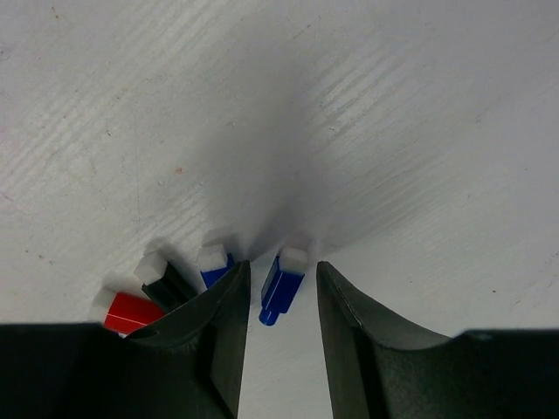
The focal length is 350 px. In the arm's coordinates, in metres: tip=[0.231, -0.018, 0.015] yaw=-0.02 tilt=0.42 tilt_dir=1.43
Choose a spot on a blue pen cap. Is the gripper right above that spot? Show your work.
Blue pen cap: at (282, 284)
Spot straight below the gripper: (283, 256)
Offset right in the picture ~ 0.000 m
Offset up in the picture ~ -0.011 m
Picture right, in the arm's axes = (cos(yaw), sin(yaw)) = (cos(-0.02), sin(-0.02)) = (1.000, -0.020)
Picture up, in the arm's axes = (-sin(yaw), cos(yaw)) = (0.020, 1.000)
Move = offset right * picture right + offset up * picture up = 0.000 * (1.000, -0.020) + (-0.011) * (0.020, 1.000) = (0.000, -0.011) m
Target = tip + move = (0.231, -0.018) + (0.000, -0.011) = (0.231, -0.029) m
Distance to move = sqrt(0.000**2 + (-0.011)**2) = 0.011 m
Lined up (within 0.02 m)? 0.011 < 0.02, so yes
